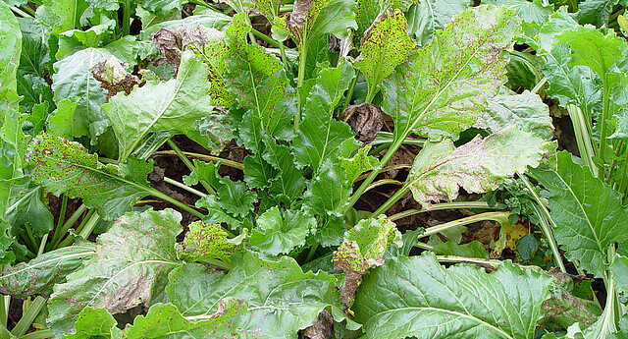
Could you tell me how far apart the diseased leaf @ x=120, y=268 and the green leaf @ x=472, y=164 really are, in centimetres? 46.8 centimeters
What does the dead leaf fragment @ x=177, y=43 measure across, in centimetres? 6.0 centimeters
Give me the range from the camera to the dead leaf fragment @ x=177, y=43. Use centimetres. 113.6 centimeters
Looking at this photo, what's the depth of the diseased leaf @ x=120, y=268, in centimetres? 99.6 centimeters
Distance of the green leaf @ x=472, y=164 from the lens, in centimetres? 103.9 centimeters
